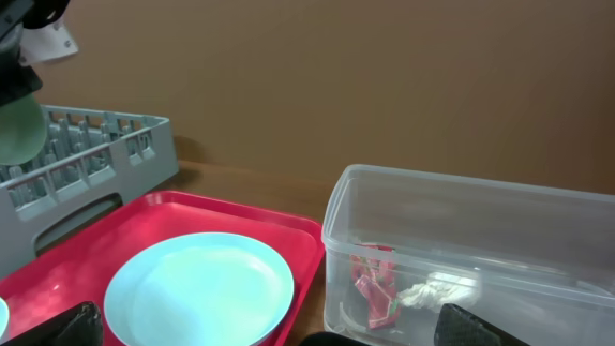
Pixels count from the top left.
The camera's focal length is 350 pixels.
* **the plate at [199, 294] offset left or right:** Left by 0.073 metres.
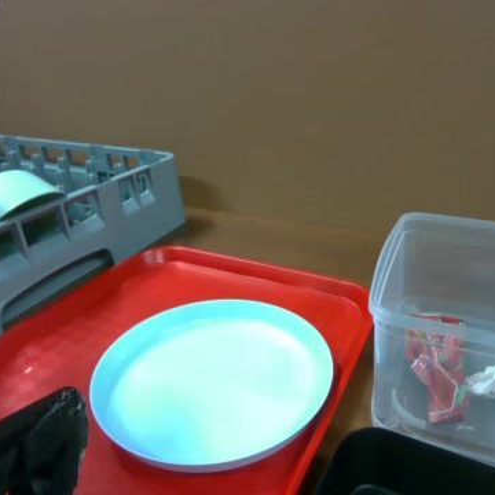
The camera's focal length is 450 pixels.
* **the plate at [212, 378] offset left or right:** Left by 0.073 metres.
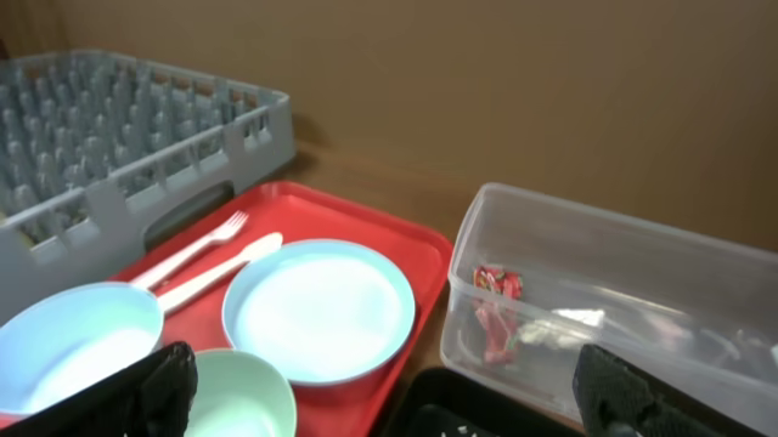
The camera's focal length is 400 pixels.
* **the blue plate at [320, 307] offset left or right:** Left by 0.067 metres.
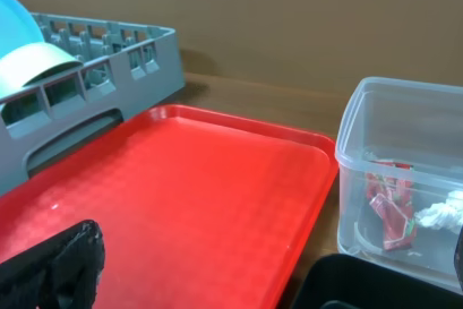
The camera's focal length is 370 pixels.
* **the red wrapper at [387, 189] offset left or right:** Right by 0.080 metres.
